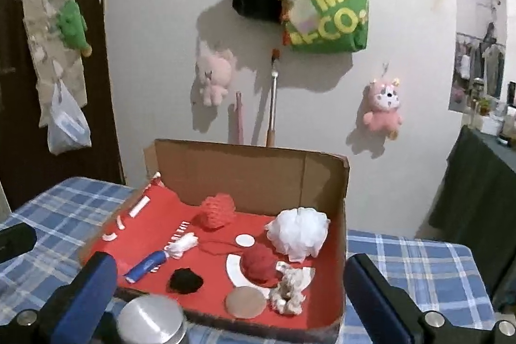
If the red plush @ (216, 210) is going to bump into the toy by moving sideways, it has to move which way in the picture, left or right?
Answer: right
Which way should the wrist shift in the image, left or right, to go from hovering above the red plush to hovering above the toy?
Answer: right
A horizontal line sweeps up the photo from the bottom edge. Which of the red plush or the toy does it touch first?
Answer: the red plush
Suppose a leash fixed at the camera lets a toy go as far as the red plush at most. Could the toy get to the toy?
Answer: no
